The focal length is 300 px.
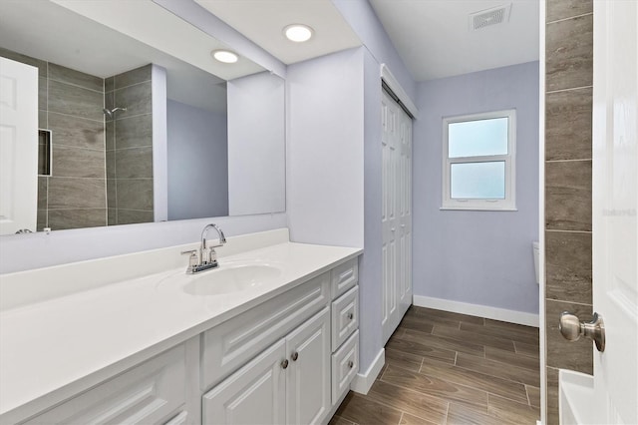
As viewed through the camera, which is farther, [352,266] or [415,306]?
[415,306]

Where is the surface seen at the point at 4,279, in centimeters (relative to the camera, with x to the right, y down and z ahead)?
(-91, 19, 87)

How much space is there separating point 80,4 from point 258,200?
1151mm

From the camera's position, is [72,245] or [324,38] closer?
[72,245]

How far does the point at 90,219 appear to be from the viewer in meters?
1.11

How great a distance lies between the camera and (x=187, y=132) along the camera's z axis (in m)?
1.51

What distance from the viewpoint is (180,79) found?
1.46 m

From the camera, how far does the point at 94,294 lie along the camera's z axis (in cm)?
98

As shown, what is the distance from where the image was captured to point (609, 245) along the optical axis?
501mm

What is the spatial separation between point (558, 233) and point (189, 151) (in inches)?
68.2

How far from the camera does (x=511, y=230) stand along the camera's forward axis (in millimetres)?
2824

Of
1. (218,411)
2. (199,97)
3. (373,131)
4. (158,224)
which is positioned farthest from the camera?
(373,131)

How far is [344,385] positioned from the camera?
1.60m

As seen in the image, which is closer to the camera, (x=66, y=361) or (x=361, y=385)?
(x=66, y=361)

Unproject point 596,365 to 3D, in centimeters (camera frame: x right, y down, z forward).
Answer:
(53, 29, 58)

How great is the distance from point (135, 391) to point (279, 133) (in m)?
1.65

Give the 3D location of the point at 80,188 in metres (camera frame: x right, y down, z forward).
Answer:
(-0.86, -0.09, 1.08)

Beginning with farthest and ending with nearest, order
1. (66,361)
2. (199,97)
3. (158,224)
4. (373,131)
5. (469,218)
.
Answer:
(469,218), (373,131), (199,97), (158,224), (66,361)

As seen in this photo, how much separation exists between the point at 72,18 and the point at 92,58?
5.4 inches

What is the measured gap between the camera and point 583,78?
1.21 metres

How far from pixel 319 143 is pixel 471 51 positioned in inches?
67.3

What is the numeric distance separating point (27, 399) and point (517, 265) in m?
3.30

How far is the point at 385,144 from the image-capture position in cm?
227
